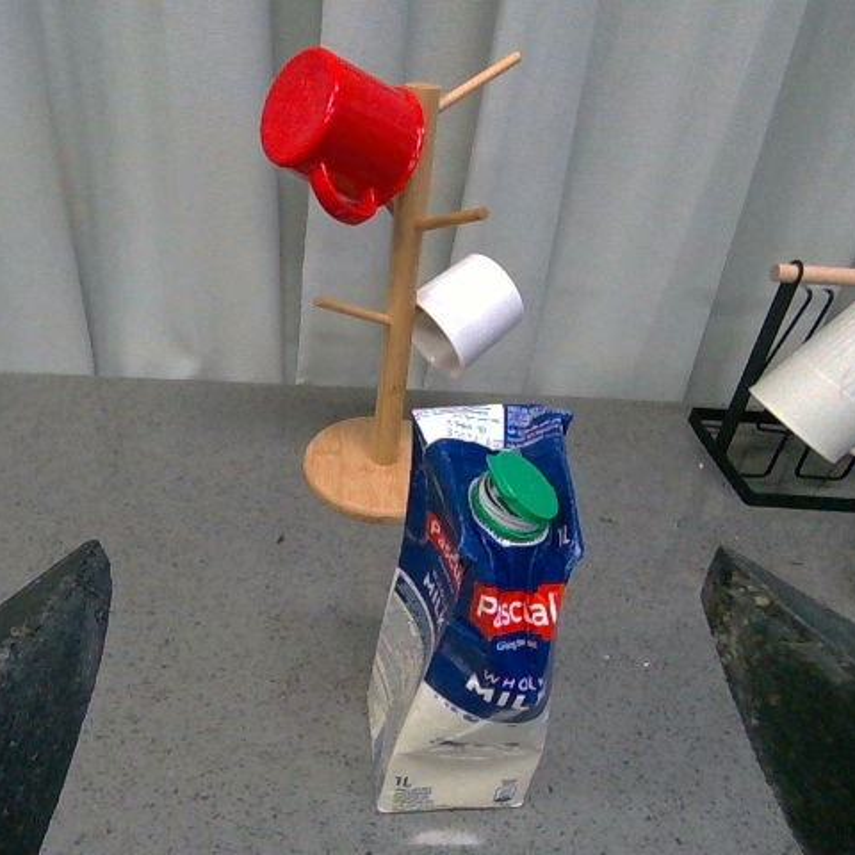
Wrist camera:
How wide should I open the fingers to get around the red mug? 92 mm
Say which is nearer to the lens: the cup at pixel [838, 392] or the red mug. The red mug
